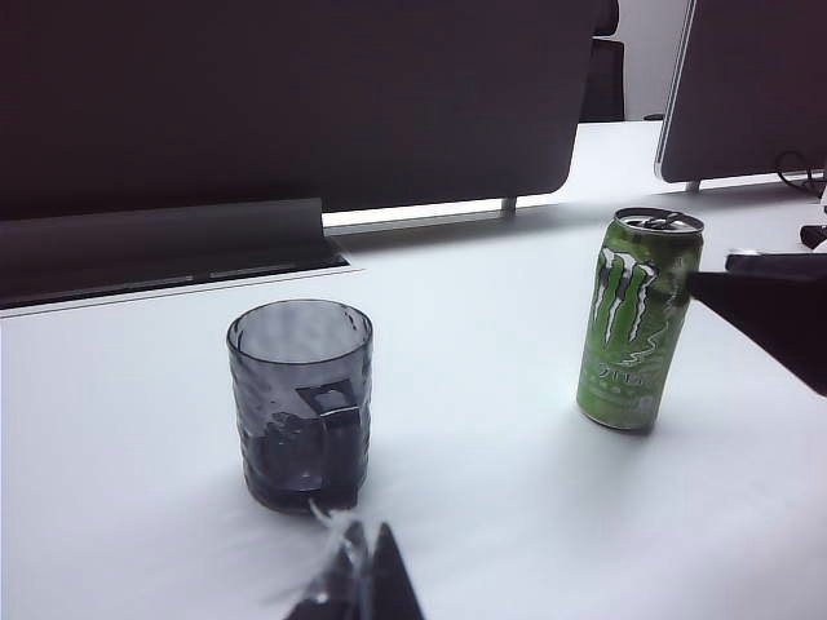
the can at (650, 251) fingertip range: 29.3cm.
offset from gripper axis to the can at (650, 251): 13.8cm right; 5.5cm down.
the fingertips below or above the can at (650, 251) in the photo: Below.
